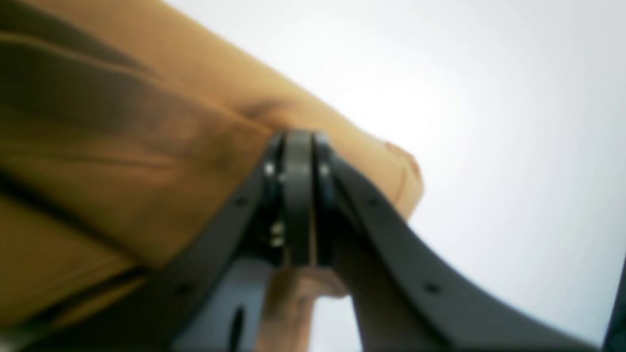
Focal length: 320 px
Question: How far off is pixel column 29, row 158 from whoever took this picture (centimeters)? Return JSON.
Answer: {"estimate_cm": 11.1}

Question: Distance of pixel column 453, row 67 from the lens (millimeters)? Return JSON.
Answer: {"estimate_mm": 234}

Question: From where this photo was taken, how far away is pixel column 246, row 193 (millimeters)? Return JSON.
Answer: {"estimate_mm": 87}

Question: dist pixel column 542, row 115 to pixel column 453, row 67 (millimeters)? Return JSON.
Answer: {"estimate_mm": 120}

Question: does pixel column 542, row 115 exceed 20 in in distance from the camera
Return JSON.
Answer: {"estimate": false}

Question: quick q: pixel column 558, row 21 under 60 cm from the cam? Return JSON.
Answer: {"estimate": true}

